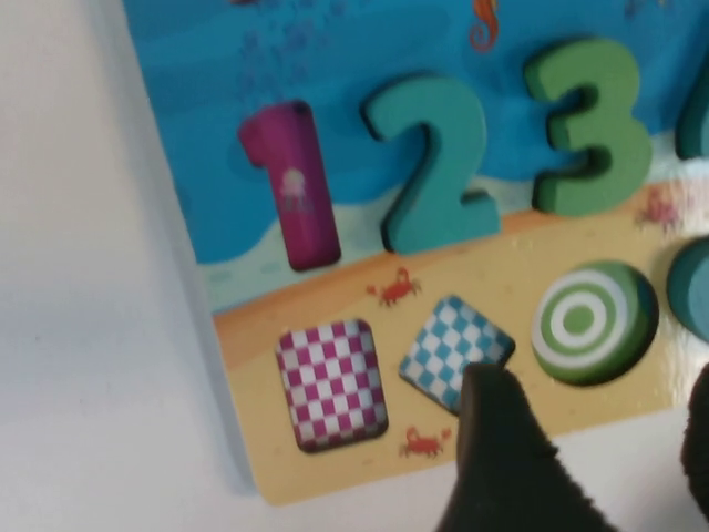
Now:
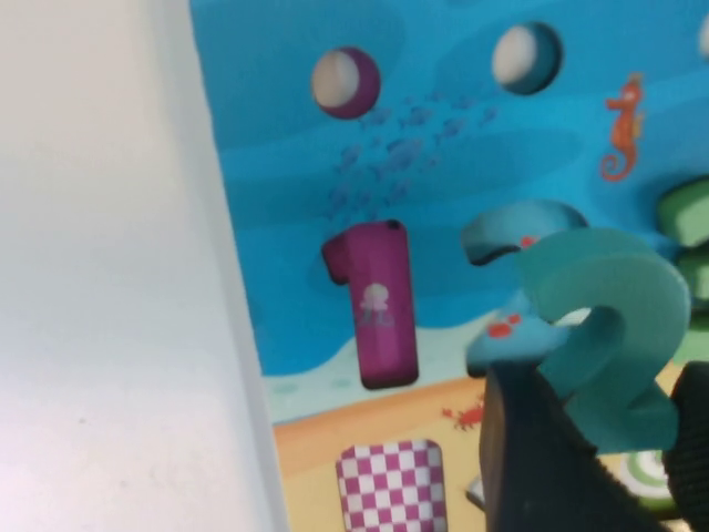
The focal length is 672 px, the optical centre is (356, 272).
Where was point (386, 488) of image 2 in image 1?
[326, 376]
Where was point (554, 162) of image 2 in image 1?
[430, 35]
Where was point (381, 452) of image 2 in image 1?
[318, 339]
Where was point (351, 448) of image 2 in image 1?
[288, 333]
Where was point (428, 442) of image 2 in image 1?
[359, 324]
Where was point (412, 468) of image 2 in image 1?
[348, 354]
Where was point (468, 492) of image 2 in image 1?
[400, 373]
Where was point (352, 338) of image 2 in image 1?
[277, 221]
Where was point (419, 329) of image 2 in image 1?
[335, 208]
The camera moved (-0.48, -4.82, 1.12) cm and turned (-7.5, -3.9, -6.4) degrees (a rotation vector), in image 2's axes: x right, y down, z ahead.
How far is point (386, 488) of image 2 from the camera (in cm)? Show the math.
In image 1: (326, 376)
Lens distortion: small
Without the rotation = (326, 376) rotated by (7.5, 3.9, 6.4) degrees = (365, 286)
Parallax in y = 286 - 488 = -202 px
Pixels from centre = 286 - 272 = 14 px
Depth = (focal length × move down - pixels from centre × move ahead) / parallax = (672 × (-4.82) - 14 × 1.12) / (-202) = (-3239.04 - 15.68) / (-202) = -3254.72 / (-202) = 16.1 cm
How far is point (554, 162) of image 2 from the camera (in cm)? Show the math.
In image 1: (430, 35)
Lens distortion: small
Without the rotation = (430, 35) rotated by (7.5, 3.9, 6.4) degrees = (515, -59)
Parallax in y = -59 - 162 = -221 px
Pixels from centre = -59 - 272 = -331 px
Depth = (focal length × move down - pixels from centre × move ahead) / parallax = (672 × (-4.82) - (-331) × 1.12) / (-221) = (-3239.04 - (-370.72)) / (-221) = -2868.32 / (-221) = 13.0 cm
